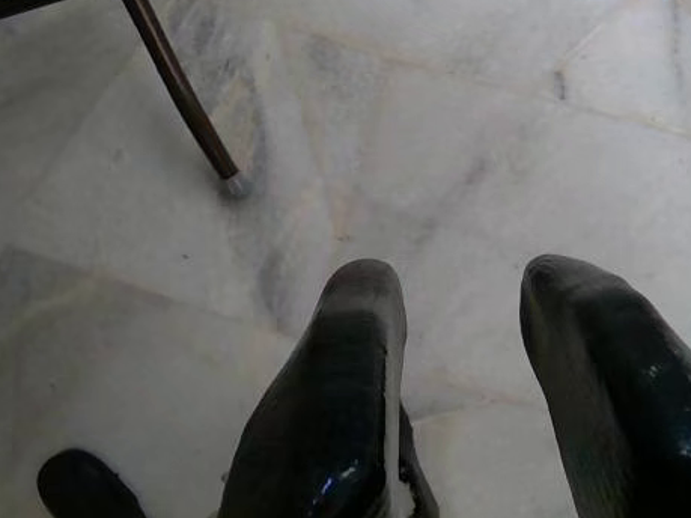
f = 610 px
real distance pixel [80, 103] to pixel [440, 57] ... 414 mm
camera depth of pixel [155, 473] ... 679 mm
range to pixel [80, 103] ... 714 mm
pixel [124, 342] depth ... 692 mm
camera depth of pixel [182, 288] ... 686 mm
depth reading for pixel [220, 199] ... 685 mm
